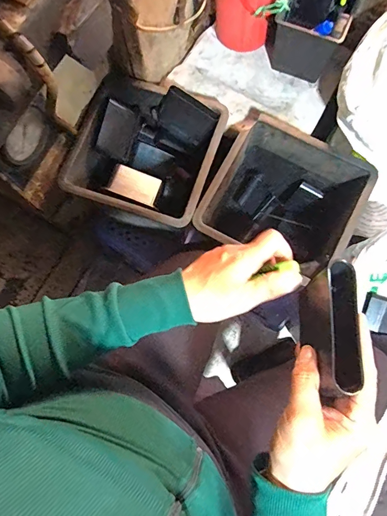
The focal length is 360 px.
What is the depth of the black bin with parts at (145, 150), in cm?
74.5
